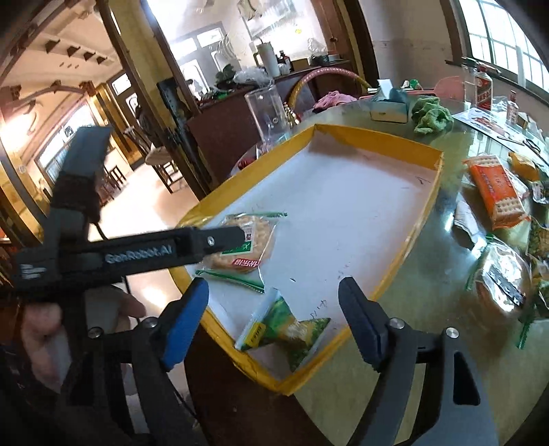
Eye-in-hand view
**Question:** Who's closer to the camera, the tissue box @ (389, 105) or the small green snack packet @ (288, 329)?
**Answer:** small green snack packet

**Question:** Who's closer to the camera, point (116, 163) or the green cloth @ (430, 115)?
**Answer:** green cloth @ (430, 115)

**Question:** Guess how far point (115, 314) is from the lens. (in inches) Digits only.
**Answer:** 3.9

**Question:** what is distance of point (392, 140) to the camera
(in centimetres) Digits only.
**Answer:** 24.7

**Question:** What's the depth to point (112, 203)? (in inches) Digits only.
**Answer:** 123.7

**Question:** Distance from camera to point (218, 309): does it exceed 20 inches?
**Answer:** No.

